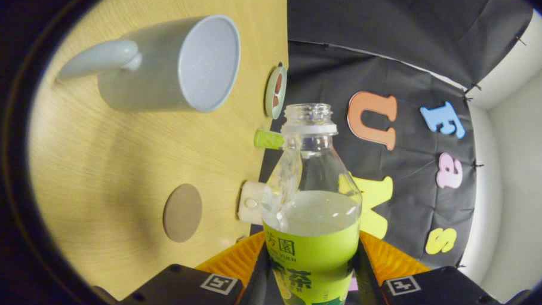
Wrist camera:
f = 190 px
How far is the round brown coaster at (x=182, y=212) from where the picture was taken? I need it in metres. 0.334 m
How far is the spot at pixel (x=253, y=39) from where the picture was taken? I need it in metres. 0.444 m
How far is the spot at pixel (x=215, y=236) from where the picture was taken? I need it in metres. 0.507 m
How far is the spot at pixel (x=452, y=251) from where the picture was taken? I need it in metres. 0.616 m
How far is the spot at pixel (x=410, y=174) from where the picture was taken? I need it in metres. 0.754 m
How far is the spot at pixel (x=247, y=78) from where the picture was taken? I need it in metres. 0.531 m
